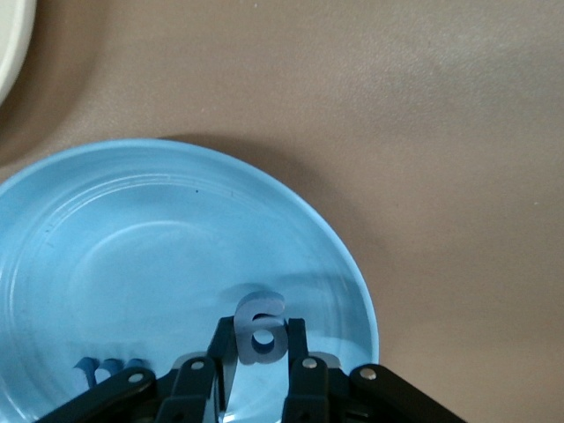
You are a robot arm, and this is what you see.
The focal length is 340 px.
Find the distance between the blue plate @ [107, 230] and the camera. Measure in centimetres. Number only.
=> 16.4
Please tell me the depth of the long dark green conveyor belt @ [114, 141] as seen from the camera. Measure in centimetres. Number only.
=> Not in view
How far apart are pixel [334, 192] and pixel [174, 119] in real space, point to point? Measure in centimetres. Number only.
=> 8.1
